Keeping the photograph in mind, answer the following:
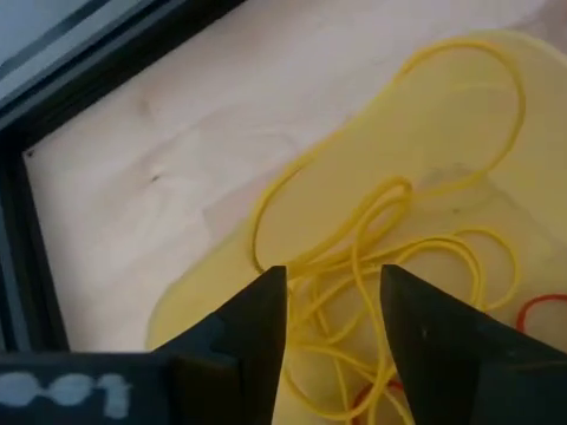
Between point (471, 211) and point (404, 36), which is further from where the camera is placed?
point (404, 36)

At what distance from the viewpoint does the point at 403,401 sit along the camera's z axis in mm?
131

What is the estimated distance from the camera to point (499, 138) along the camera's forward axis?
0.147 metres

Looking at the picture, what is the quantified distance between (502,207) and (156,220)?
15.2cm

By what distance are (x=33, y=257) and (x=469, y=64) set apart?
0.225m

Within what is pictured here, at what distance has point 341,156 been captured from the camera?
16.6cm

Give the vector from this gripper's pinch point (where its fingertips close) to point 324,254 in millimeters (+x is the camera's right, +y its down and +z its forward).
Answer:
(1, -3, 47)

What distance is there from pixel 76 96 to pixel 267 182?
0.124m

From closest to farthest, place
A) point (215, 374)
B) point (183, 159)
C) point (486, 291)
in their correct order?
1. point (215, 374)
2. point (486, 291)
3. point (183, 159)

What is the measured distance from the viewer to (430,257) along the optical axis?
142 millimetres

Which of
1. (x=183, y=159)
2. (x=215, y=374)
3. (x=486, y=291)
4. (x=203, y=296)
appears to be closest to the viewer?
(x=215, y=374)

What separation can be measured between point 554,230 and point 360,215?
0.070 metres

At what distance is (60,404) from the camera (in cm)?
3.6

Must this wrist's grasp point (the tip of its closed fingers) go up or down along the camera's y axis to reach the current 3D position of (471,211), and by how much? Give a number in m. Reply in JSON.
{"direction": "up", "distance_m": 0.020}

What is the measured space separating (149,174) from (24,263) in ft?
0.241

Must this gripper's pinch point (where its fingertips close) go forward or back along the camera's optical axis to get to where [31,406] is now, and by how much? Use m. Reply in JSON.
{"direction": "back", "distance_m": 0.072}

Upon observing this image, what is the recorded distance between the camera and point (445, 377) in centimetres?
6.8

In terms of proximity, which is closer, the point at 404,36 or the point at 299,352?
the point at 299,352

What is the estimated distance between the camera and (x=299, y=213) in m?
0.166

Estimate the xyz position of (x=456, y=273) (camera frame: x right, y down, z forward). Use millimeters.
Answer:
(64, 23, 138)

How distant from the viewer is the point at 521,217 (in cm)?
13.8

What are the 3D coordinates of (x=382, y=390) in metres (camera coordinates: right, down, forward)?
(0.035, 0.063, 0.133)

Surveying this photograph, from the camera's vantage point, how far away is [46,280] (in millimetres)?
195

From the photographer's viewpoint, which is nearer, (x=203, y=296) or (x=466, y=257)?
(x=466, y=257)

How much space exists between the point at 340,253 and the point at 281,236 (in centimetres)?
2.7

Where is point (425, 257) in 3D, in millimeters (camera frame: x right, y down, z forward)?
(54, 17, 143)

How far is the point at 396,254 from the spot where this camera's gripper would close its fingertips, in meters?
0.048
